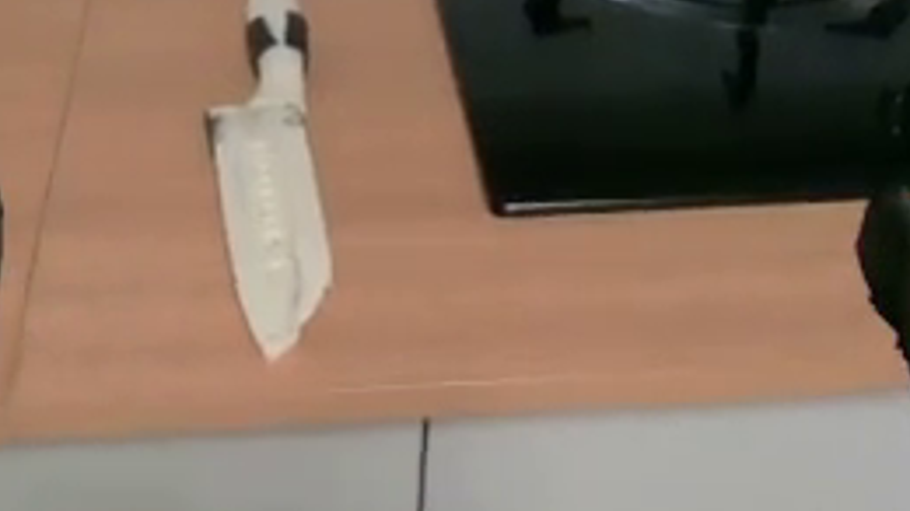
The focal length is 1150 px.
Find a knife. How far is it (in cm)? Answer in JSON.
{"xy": [257, 134], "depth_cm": 50.1}
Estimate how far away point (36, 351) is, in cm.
42.3
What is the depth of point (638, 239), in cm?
47.1
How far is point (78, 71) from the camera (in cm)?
56.1
